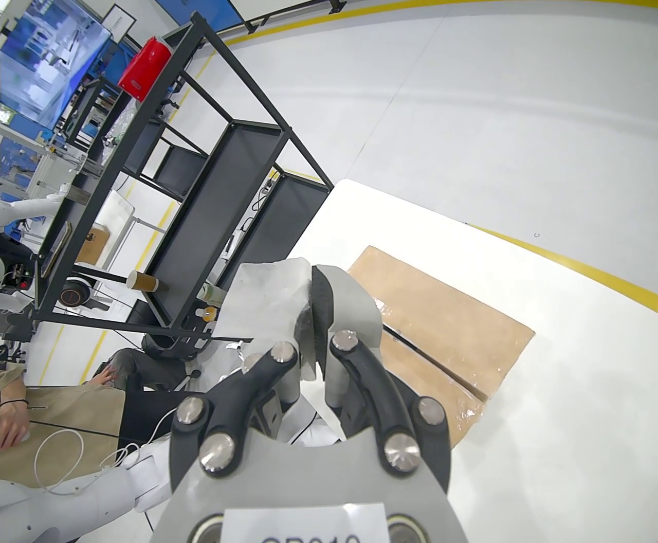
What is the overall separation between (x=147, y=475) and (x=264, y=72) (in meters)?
3.441

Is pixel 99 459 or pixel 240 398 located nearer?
pixel 240 398

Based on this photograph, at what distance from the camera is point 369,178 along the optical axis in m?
1.531

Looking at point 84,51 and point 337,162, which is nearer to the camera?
point 337,162

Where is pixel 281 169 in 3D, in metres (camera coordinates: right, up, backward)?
(-0.206, 0.527, -1.266)

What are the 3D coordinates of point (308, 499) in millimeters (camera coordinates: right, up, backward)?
(-2, -47, -50)

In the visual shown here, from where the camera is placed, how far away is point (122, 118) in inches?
26.29

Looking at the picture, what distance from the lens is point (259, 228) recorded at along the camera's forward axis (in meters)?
1.268

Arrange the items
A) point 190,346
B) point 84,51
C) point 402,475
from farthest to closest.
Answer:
point 84,51 → point 190,346 → point 402,475

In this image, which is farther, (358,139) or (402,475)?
(358,139)

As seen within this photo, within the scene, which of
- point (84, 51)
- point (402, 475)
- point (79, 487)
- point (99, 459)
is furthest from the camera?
point (84, 51)

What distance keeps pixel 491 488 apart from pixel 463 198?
1.159 meters

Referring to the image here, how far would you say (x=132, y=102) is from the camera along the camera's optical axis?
2.099 feet

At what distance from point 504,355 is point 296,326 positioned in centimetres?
37.7

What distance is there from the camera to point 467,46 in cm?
142.2

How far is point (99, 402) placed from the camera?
68.2 centimetres

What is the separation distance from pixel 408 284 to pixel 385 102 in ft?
5.599

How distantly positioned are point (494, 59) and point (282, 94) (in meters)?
1.787

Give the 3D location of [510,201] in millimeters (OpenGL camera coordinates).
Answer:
(872, 326, -1092)

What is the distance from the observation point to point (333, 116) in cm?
186.6

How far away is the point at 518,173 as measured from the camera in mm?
1101

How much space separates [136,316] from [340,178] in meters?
1.468

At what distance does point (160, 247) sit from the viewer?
1002 mm
